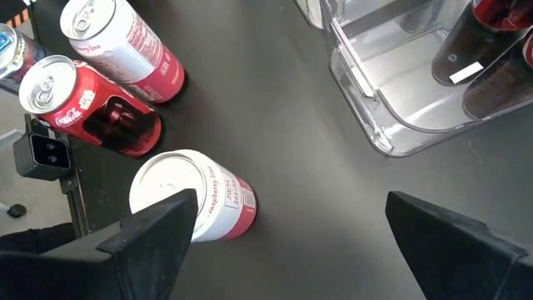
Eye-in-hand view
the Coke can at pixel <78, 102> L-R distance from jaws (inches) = left by 6.6
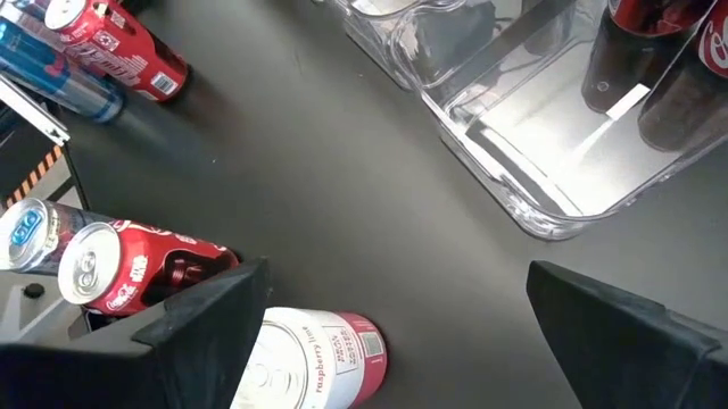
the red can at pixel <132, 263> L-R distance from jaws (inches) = left by 6.4
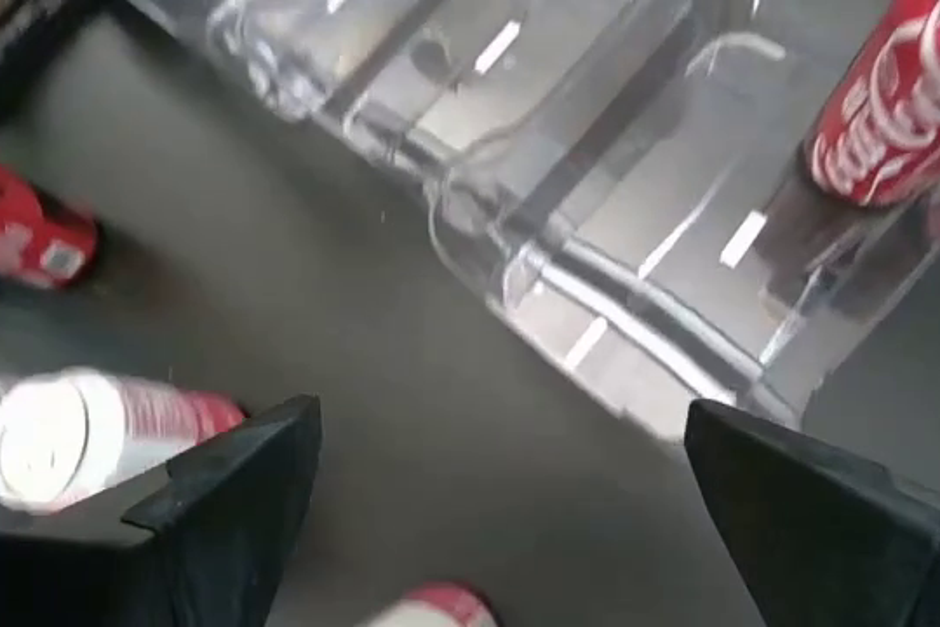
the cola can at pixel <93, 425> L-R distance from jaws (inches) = left by 6.9
